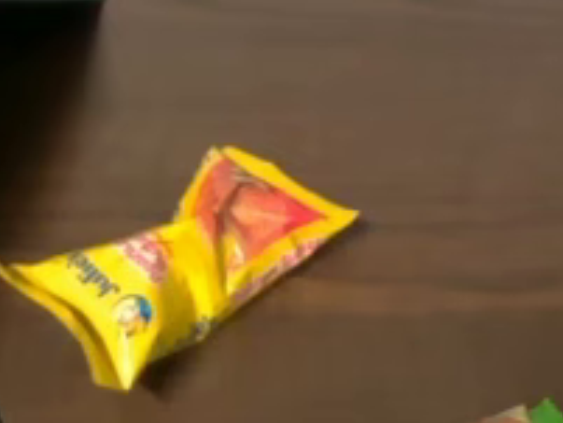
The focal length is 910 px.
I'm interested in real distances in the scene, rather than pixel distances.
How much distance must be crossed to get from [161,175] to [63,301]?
106 millimetres

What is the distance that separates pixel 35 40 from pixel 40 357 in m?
0.222

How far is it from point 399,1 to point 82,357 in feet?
0.916

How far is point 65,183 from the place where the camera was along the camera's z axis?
0.402 m

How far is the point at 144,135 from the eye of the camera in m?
0.425

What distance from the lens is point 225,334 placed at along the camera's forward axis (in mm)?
330

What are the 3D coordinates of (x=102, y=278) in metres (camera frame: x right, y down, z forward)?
(-0.055, 0.021, 0.307)

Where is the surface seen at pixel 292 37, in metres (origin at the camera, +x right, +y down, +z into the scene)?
(0.007, -0.093, 0.484)

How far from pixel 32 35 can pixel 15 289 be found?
0.194 metres

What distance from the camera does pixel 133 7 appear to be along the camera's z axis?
0.522m

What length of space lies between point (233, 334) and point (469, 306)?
3.31 inches

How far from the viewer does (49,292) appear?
309 mm

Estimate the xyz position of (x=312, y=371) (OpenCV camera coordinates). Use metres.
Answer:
(0.012, 0.053, 0.314)

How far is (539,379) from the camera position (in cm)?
30.0

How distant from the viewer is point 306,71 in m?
0.458

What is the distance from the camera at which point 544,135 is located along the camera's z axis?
0.402 meters

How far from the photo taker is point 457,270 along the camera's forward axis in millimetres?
343
